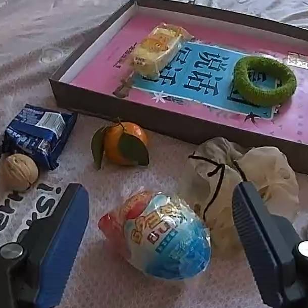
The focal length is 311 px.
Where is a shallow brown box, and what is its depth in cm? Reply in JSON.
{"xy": [196, 128], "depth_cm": 27.5}
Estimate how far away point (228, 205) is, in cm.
19.3
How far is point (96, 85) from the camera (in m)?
0.35
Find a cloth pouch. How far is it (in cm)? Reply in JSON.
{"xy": [271, 175], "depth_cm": 20.1}
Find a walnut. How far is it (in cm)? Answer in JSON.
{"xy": [20, 171], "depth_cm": 23.5}
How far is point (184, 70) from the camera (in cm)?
36.5
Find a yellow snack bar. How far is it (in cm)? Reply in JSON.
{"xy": [161, 49], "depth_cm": 35.5}
